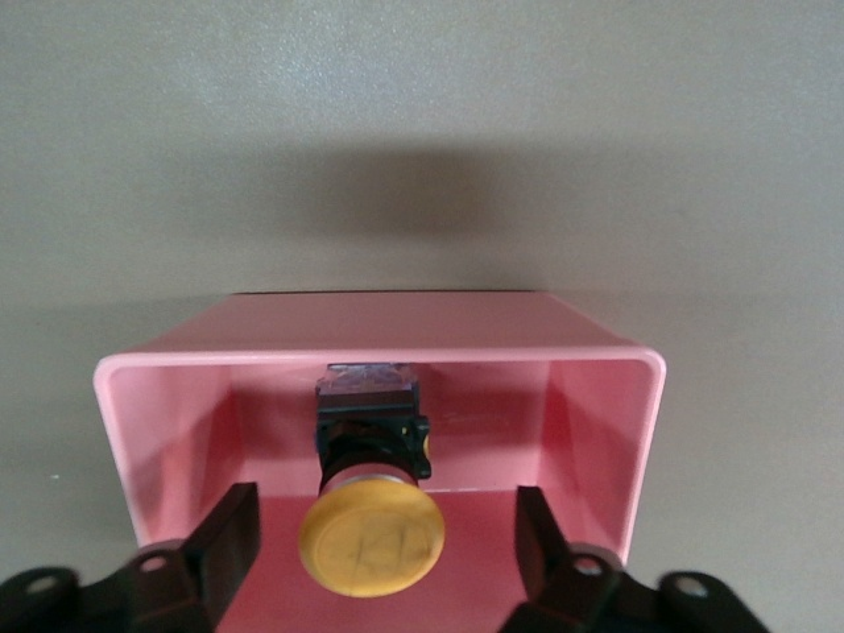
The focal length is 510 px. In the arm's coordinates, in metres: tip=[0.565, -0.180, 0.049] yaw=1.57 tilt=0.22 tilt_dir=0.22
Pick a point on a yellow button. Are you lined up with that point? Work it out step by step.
Yellow button: at (371, 534)
Spot straight below the gripper: (391, 504)
Offset right in the image ≈ -0.004 m
Offset up in the image ≈ 0.015 m (measured in the arm's xy plane; from this camera angle, the point appears below the landing spot)
Image right, in the arm's axes = (cos(yaw), sin(yaw)) = (cos(1.57), sin(1.57)) = (0.001, 1.000)
Image up, in the arm's axes = (-sin(yaw), cos(yaw)) = (-1.000, 0.001)
Move = offset right × image right + offset up × image up = -0.004 × (0.001, 1.000) + 0.015 × (-1.000, 0.001) = (-0.015, -0.004) m
Target = tip + move = (0.565, -0.180) + (-0.015, -0.004) = (0.550, -0.184) m
Length of the move = √((-0.015)² + (-0.004)²) = 0.016 m
Lined up (within 0.02 m)? 0.016 < 0.02, so yes
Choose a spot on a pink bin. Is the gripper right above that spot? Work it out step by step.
Pink bin: at (537, 398)
Spot straight below the gripper: (391, 504)
Offset right in the image ≈ 0.060 m
Offset up in the image ≈ 0.009 m
Image right, in the arm's axes = (cos(yaw), sin(yaw)) = (cos(1.57), sin(1.57)) = (0.001, 1.000)
Image up, in the arm's axes = (-sin(yaw), cos(yaw)) = (-1.000, 0.001)
Move = offset right × image right + offset up × image up = 0.060 × (0.001, 1.000) + 0.009 × (-1.000, 0.001) = (-0.009, 0.060) m
Target = tip + move = (0.565, -0.180) + (-0.009, 0.060) = (0.556, -0.120) m
Length of the move = √((-0.009)² + 0.060²) = 0.061 m
Lined up (within 0.02 m)? 0.061 ≥ 0.02, so no
